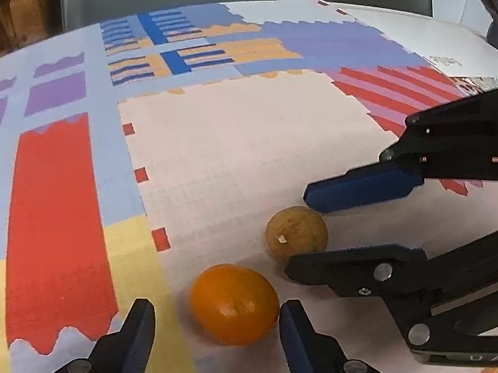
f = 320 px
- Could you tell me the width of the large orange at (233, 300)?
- 3.4 centimeters
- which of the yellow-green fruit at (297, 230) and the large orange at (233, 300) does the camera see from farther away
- The yellow-green fruit
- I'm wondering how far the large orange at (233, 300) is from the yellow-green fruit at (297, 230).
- 4.5 centimeters
